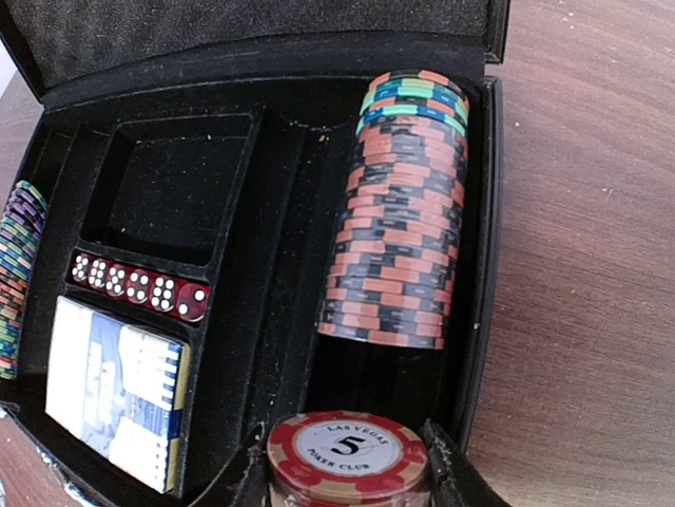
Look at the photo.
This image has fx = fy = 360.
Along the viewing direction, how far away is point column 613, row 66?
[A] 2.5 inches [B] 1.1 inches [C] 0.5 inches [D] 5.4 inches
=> D
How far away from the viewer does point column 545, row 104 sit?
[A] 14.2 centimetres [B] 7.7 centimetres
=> A
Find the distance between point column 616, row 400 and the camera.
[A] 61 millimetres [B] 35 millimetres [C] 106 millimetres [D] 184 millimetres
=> C
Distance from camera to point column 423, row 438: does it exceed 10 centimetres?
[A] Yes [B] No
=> B
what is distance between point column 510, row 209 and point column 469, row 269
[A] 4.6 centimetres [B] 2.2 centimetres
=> A
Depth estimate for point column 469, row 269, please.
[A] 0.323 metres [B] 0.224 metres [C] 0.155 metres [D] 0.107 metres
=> D
